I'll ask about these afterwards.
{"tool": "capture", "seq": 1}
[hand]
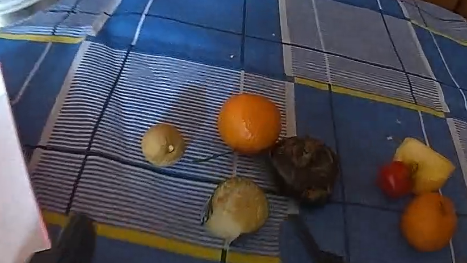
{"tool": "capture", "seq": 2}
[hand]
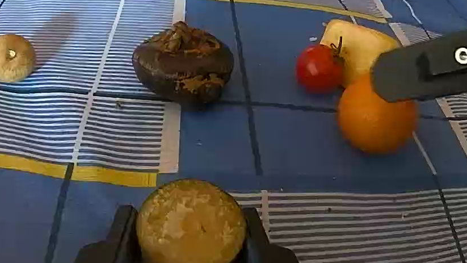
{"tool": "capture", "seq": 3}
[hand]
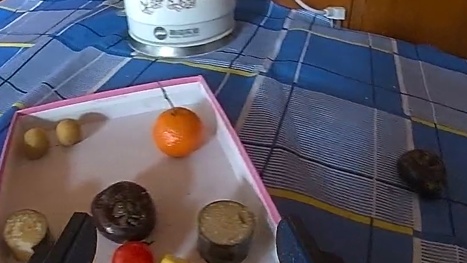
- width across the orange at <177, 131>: 4.2 centimetres.
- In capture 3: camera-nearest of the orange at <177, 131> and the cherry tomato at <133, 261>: The cherry tomato.
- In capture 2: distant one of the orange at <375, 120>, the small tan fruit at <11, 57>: The small tan fruit.
